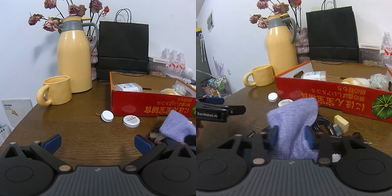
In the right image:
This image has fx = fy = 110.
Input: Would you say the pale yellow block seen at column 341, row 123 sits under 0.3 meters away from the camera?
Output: yes
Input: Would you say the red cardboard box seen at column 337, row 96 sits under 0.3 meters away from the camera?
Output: yes
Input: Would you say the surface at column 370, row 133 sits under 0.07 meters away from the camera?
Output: no
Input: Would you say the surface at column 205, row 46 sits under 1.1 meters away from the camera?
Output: no
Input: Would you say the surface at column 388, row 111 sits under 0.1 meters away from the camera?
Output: no
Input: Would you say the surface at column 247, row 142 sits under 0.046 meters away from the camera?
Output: no
